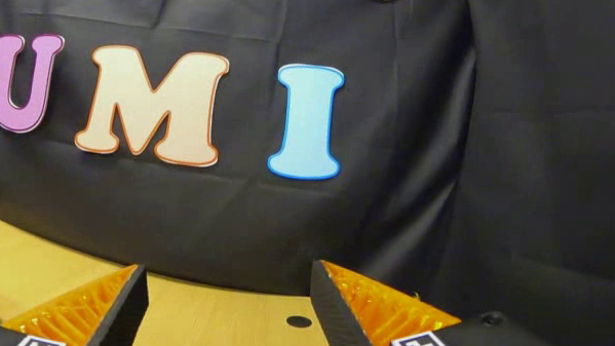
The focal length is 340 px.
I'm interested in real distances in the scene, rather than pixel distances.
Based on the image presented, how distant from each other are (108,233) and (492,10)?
4.275 ft

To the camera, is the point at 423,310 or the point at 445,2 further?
the point at 445,2

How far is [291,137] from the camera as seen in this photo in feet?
2.56

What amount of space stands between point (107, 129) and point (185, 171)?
0.757 feet

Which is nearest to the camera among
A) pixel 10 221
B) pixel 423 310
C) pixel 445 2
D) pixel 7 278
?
pixel 423 310

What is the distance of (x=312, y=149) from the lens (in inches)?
31.26

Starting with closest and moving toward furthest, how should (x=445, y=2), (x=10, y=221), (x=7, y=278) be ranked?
(x=7, y=278), (x=10, y=221), (x=445, y=2)

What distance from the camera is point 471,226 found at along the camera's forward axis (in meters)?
0.83

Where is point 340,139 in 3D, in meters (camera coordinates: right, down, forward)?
(0.082, -0.092, 0.807)

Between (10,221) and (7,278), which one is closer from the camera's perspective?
(7,278)

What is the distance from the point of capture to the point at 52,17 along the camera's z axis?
613mm

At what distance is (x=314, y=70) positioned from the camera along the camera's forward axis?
0.79 metres

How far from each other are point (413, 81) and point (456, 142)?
0.23 m

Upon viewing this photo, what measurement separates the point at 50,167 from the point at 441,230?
1.10 meters

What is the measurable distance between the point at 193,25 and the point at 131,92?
255 millimetres

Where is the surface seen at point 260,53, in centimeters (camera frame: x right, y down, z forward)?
(-11.0, -33.3, 76.0)

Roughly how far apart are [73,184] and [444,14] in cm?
118.7

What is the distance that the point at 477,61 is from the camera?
0.86 metres

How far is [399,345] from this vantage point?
8.7cm

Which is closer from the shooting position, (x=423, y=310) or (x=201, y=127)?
(x=423, y=310)

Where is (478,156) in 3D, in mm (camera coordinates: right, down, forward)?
(492, -30, 847)

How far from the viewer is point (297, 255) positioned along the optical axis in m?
0.81

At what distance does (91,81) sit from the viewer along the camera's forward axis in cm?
66.4
